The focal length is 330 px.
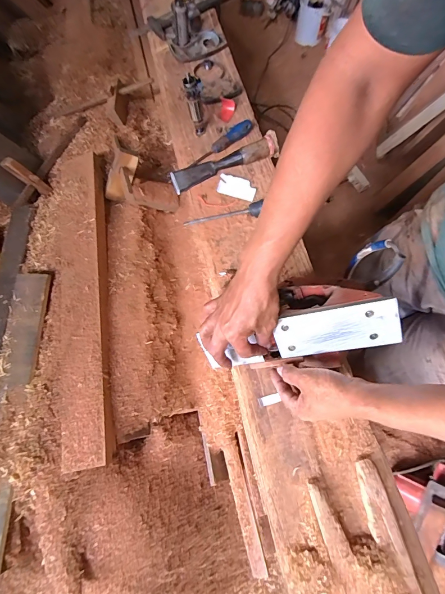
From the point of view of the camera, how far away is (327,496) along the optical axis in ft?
1.608

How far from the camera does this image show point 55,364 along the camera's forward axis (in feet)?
2.341

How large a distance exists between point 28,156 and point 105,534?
0.999 m

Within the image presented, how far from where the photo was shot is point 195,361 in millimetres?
778

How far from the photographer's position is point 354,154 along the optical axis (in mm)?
359

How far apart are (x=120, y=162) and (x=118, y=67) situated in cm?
55.3

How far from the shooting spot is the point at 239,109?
0.791m

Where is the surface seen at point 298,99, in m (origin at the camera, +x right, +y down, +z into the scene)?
(0.425, -1.110, 1.836)

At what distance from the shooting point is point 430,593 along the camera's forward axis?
44.4cm

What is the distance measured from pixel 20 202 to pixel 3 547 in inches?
32.20

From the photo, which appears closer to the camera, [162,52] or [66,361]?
[66,361]

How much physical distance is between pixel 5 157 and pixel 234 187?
2.089 feet

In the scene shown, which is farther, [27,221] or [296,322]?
[27,221]

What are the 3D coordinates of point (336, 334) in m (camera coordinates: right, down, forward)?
(0.164, 0.054, 0.467)

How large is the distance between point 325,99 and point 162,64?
72.7 centimetres

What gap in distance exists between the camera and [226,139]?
2.383 ft

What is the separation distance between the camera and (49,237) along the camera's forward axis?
0.846m

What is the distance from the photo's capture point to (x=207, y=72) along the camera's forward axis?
0.836 m

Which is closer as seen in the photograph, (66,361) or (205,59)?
(66,361)

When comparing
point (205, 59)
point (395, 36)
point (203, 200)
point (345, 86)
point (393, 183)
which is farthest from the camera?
point (393, 183)

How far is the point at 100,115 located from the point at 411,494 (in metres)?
1.479

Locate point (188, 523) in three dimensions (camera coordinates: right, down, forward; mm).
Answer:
(-81, 540, 777)

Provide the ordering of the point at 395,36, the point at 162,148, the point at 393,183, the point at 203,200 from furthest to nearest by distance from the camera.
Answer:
the point at 393,183
the point at 162,148
the point at 203,200
the point at 395,36
